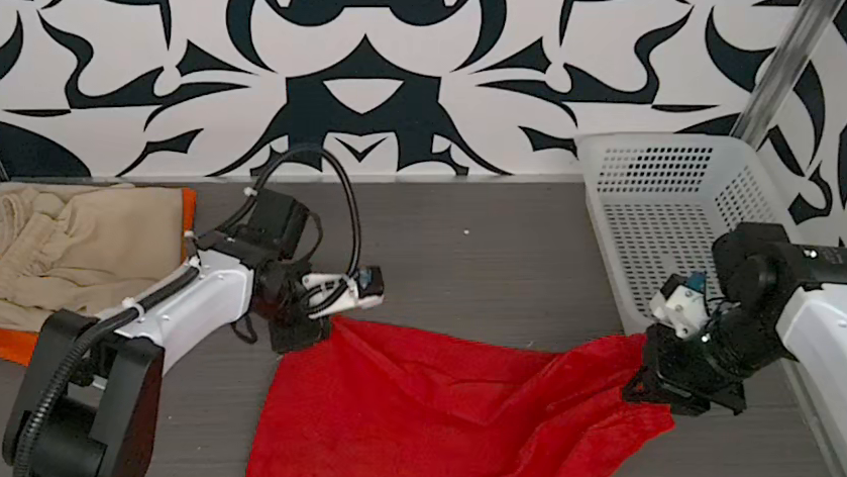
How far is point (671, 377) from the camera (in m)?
0.73
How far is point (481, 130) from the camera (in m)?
1.24
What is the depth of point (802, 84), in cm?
110.3
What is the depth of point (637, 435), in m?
0.78
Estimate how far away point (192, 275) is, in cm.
66.1
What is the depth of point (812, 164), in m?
1.07
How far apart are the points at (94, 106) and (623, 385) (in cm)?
85.8
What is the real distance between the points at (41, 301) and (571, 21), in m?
0.83
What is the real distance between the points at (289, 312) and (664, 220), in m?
0.67
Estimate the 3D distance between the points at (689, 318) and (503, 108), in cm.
51.1
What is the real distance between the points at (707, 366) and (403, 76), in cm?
62.8
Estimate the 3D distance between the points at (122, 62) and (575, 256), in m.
0.72
